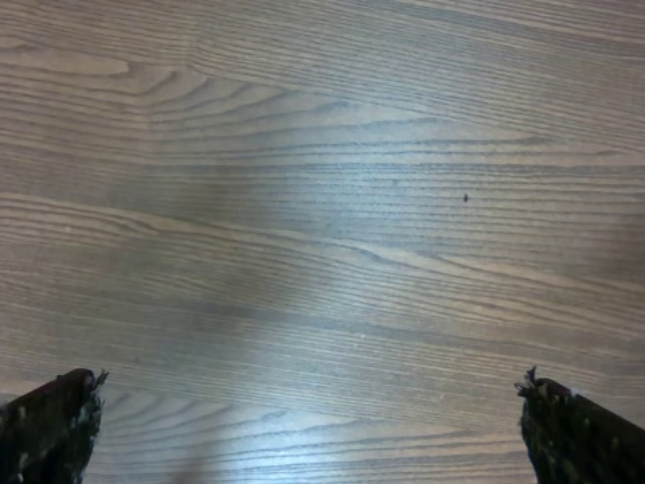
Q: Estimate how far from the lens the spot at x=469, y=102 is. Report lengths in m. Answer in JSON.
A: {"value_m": 0.388}
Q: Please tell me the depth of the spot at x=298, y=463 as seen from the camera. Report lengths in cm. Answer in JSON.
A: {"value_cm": 40.7}
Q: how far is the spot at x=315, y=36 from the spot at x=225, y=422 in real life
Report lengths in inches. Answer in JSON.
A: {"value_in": 13.8}
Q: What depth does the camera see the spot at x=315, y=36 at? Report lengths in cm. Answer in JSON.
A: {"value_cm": 37.1}
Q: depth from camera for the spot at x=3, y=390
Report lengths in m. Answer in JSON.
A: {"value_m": 0.376}
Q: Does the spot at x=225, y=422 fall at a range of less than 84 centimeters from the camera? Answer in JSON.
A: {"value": true}
